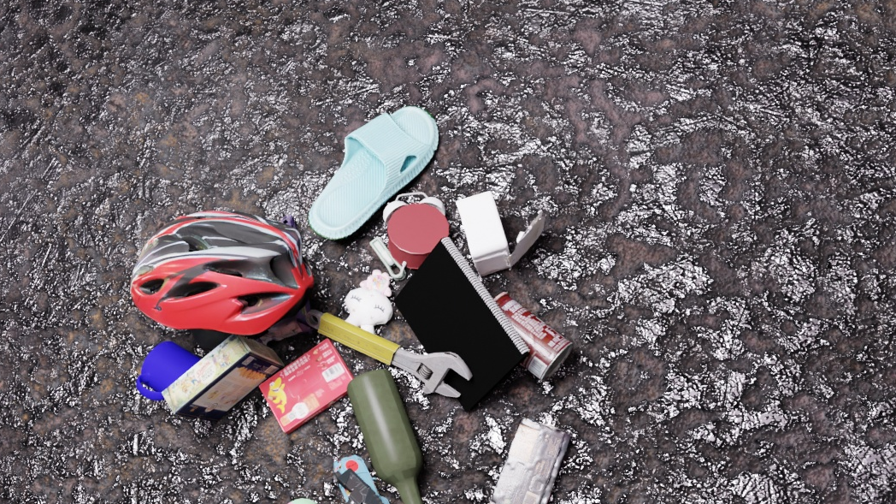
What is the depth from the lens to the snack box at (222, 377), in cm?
117.8
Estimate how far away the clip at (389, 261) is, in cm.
121.8
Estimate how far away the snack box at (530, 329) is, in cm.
110.3
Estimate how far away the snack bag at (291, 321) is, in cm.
125.0
